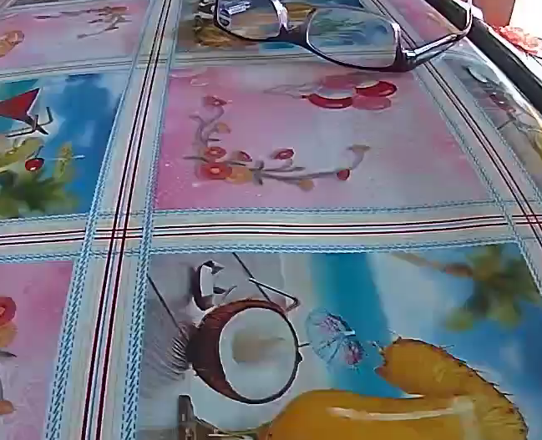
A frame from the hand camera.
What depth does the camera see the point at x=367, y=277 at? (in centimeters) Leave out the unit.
15.8
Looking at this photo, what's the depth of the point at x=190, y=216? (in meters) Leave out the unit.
0.175
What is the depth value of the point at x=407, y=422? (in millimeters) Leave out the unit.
121
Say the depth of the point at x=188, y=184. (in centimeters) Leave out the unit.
18.9
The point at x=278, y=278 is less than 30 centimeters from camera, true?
yes
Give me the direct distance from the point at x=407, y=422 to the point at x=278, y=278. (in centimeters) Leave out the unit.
5.9
